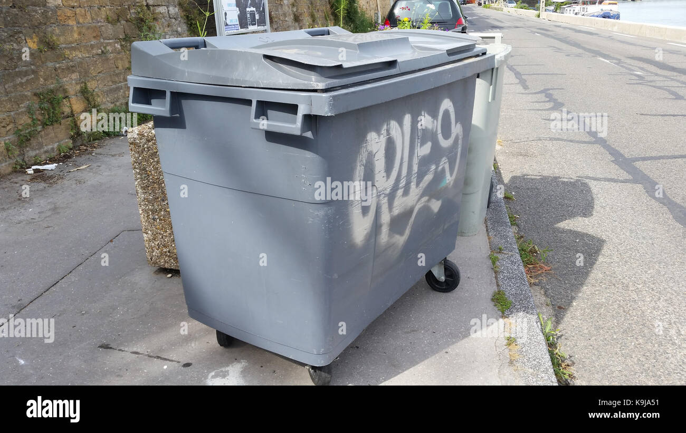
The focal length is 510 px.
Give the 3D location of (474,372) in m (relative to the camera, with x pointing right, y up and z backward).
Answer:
(0.65, -0.77, -2.50)

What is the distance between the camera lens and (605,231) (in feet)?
14.2

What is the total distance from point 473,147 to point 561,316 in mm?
1285

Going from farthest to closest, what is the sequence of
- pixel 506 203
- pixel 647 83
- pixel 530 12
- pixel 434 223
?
pixel 530 12, pixel 647 83, pixel 506 203, pixel 434 223

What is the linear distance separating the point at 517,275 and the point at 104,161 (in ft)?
15.5

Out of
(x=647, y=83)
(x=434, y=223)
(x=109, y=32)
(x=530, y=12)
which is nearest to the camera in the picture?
(x=434, y=223)

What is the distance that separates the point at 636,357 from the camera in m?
2.78

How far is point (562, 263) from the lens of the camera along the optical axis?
3824 mm

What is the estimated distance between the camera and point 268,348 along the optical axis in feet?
7.82

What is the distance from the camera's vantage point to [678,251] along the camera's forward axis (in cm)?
393

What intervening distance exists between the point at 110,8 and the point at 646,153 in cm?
702

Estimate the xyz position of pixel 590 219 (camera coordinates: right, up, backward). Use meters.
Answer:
(2.22, -0.02, -4.57)

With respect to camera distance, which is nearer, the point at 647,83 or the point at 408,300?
the point at 408,300

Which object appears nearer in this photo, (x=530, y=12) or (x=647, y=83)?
(x=647, y=83)

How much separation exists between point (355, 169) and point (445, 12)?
10.8 metres

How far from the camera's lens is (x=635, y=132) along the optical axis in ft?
23.5

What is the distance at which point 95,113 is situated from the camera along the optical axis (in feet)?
21.0

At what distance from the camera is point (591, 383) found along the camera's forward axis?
2.59 m

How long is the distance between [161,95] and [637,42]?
20857 mm

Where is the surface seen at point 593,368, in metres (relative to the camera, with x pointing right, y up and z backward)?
(1.33, -0.81, -2.70)

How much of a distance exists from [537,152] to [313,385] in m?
5.12

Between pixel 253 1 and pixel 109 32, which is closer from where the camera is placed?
pixel 109 32

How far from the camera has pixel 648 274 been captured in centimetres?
363
